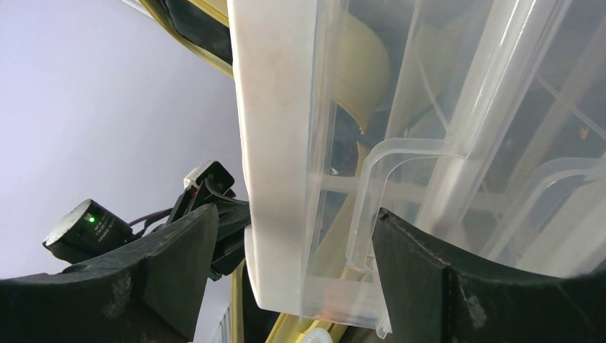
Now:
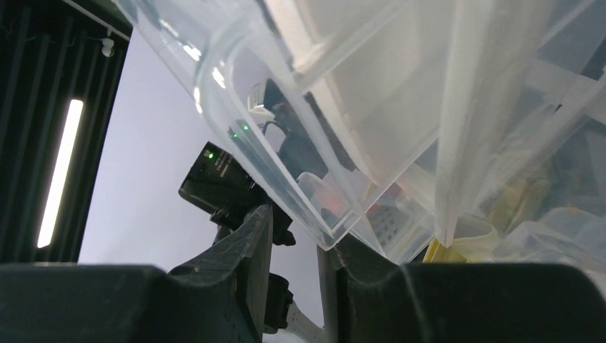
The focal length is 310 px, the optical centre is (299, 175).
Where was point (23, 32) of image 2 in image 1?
out of view
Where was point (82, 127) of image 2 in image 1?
out of view
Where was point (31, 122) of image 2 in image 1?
out of view
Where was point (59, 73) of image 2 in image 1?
out of view
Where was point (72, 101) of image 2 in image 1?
out of view
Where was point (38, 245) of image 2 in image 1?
out of view
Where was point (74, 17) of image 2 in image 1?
out of view
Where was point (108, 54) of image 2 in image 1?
out of view
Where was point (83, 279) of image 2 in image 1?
on the gripper
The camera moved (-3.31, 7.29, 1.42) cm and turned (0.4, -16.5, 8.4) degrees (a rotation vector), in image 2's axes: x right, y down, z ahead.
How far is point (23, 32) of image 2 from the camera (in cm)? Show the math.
Same point in image 1: out of view, so can't triangulate
Depth by eye ≈ 155.2 cm
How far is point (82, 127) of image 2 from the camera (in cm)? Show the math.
Same point in image 1: out of view, so can't triangulate
Depth by eye ≈ 212.3 cm
